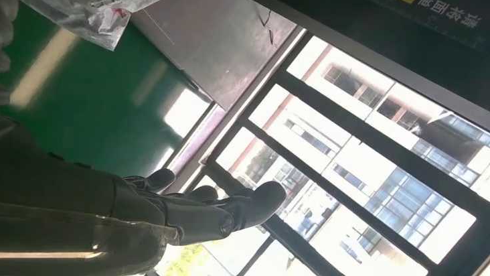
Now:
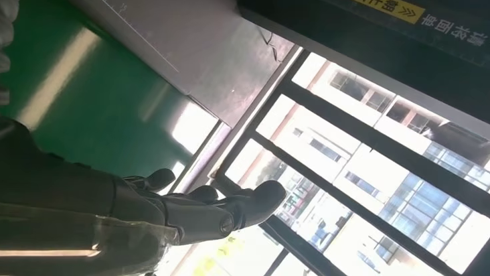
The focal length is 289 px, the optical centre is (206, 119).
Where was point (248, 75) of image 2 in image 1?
[244, 56]
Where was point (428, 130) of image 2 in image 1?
[416, 127]
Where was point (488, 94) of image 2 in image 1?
[477, 75]
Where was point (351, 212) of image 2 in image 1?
[338, 204]
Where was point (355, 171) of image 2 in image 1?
[344, 164]
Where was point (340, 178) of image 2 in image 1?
[328, 170]
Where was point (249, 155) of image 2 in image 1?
[241, 143]
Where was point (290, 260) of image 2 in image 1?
[275, 247]
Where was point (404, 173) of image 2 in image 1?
[391, 168]
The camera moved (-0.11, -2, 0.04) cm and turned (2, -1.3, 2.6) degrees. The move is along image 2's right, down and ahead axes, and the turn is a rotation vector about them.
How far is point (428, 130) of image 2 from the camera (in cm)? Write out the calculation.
In image 1: (416, 127)
Lens distortion: small
With the camera's turn undone = (416, 127) rotated by (-2, 1.3, -2.6) degrees = (427, 127)
Parallax in y = 127 − 130 = -3 px, too small to triangulate
Estimated depth ≈ 203.1 cm
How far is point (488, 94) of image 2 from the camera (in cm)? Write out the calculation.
In image 1: (477, 75)
Lens distortion: small
With the camera's turn undone = (477, 75) rotated by (-2, 1.3, -2.6) degrees = (486, 72)
Parallax in y = 72 − 94 = -22 px
Pixels from centre = 72 − 119 = -47 px
Depth = (focal length × move down − pixels from centre × move ahead) ÷ parallax = (289 × (-2) − (-47) × 0.04) ÷ (-22) = (-578 − (-1.88)) ÷ (-22) = -576.12 ÷ (-22) = 26.2 cm
